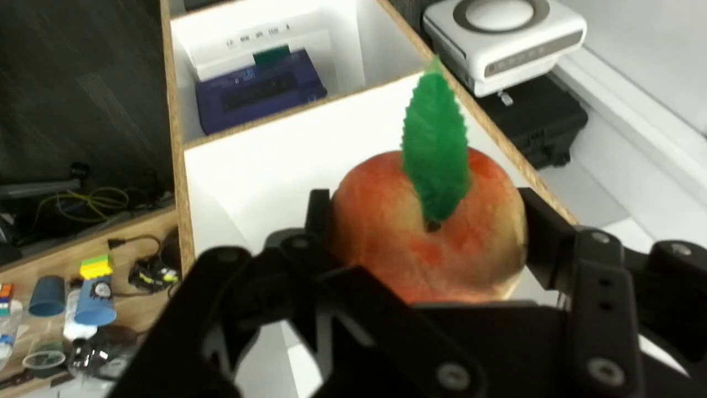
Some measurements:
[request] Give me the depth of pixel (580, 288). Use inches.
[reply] 3.5
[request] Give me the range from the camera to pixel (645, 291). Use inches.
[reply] 4.4
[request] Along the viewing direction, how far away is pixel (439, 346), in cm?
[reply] 7.2
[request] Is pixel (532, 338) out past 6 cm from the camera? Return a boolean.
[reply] True
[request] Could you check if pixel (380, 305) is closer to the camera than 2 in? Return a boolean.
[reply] False
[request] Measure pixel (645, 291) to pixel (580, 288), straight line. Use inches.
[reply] 1.5
